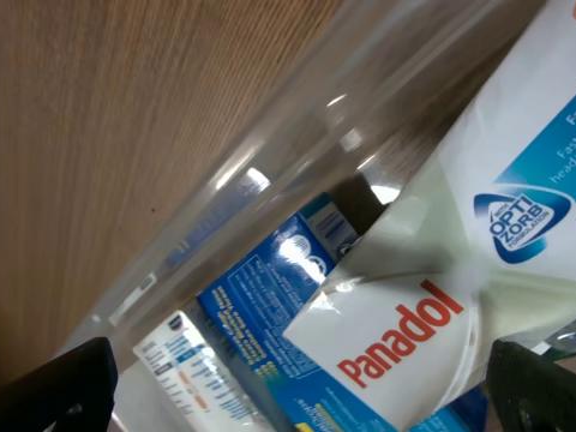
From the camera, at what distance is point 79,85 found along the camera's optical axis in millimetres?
244

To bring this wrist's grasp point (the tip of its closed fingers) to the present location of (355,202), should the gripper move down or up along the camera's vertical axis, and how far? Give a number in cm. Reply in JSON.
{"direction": "up", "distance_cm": 4.0}

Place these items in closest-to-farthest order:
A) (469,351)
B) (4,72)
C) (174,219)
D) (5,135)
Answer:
(469,351) < (174,219) < (4,72) < (5,135)

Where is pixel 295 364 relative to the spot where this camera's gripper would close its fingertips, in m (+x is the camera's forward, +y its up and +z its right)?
(0.071, -0.028, -0.002)

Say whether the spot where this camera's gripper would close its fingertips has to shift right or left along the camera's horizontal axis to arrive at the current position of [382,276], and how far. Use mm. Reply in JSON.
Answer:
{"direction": "right", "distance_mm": 25}

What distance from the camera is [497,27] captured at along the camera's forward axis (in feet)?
0.37

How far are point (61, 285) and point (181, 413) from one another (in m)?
0.21

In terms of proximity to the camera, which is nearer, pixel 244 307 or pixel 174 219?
pixel 244 307

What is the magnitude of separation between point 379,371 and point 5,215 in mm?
399

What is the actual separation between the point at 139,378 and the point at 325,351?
15.0cm

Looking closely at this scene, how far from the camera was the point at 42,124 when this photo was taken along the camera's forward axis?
28.6cm

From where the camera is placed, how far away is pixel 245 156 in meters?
0.19

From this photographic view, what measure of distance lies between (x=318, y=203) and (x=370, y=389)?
0.07 metres

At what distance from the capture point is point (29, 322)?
0.47 meters

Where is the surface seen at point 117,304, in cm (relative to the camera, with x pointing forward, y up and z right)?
(32.4, -7.2, -13.8)

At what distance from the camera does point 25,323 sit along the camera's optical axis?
479 millimetres

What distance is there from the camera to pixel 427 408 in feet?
0.44

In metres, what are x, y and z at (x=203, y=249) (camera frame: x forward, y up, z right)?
(0.233, -0.019, -0.049)

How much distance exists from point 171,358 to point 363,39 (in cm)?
17.9

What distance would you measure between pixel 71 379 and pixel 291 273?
0.285 feet

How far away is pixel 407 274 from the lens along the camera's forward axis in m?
0.12

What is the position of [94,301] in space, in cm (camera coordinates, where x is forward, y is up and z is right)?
(34.9, -7.5, -16.8)

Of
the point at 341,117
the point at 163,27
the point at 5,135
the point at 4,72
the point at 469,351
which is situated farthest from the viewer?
the point at 5,135

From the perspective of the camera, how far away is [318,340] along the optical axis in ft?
0.48

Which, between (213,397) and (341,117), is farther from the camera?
(213,397)

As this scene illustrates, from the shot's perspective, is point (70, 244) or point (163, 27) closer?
point (163, 27)

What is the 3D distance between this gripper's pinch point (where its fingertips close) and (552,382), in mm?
51
